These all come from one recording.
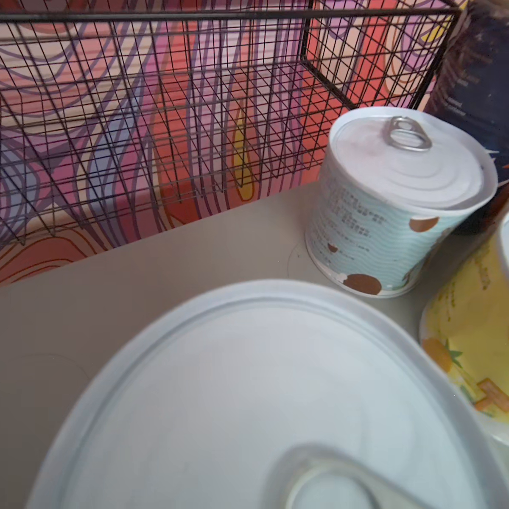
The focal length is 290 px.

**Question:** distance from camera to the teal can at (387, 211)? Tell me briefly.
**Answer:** Close to 0.115 m.

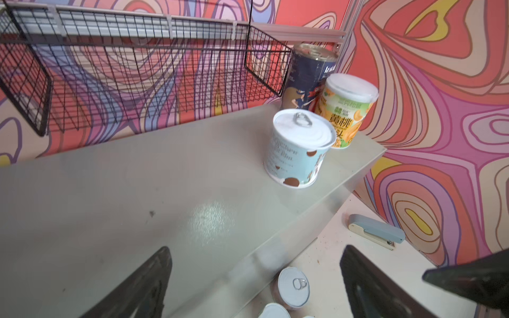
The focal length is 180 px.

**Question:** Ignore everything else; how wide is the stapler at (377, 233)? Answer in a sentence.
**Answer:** That'd be about 0.067 m.

